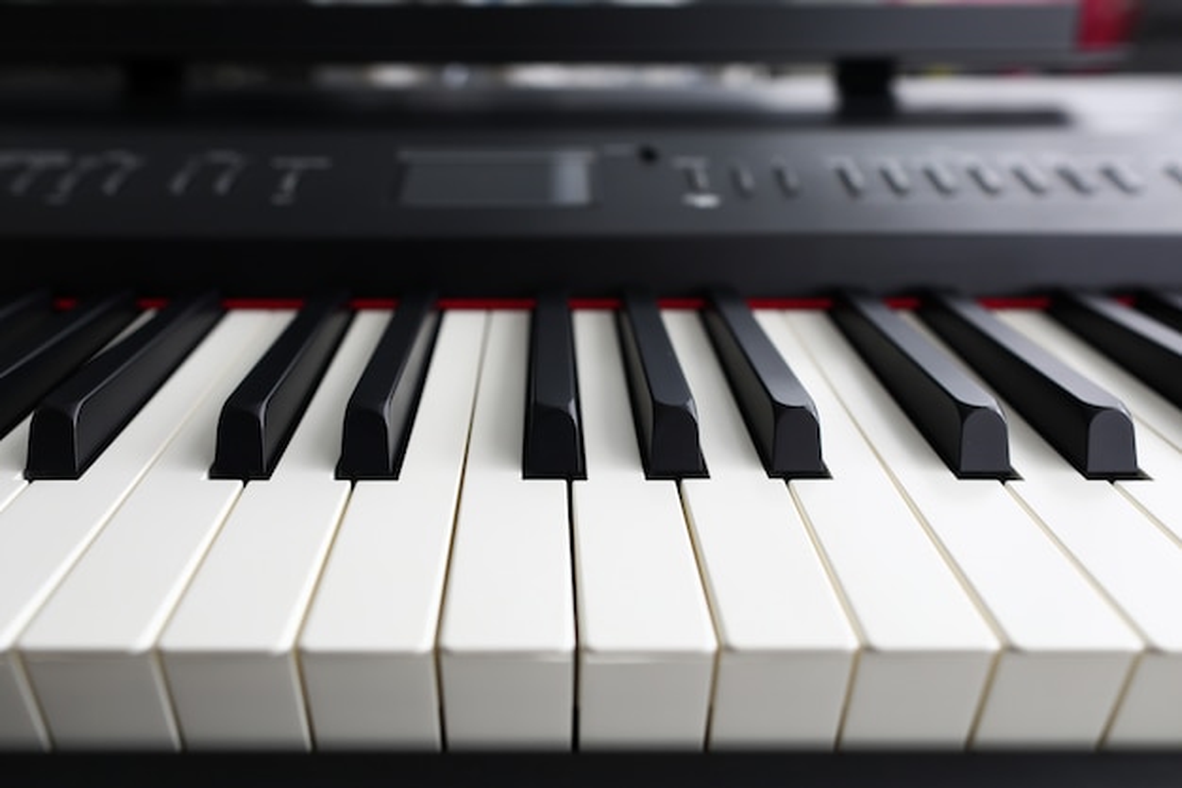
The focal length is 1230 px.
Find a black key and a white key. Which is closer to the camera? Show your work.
Black key: at (1039, 388), depth ≈ 25.8 cm
White key: at (136, 584), depth ≈ 20.4 cm
Comparison: 20.4 < 25.8
Closer to the camera: white key
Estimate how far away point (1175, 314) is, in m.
0.300
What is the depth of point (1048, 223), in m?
0.308
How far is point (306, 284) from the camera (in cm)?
31.1
